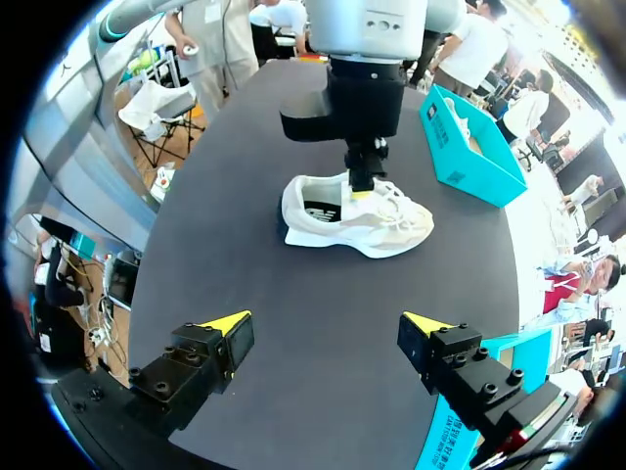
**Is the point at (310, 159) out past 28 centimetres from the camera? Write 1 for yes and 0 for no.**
1

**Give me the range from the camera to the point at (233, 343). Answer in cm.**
Around 8 centimetres.

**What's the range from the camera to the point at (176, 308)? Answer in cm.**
That's 28 centimetres.

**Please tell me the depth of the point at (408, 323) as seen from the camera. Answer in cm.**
It's roughly 10 centimetres from the lens.

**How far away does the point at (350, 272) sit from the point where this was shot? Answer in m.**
It's roughly 0.36 metres from the lens.

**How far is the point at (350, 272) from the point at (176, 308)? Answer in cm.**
33 centimetres

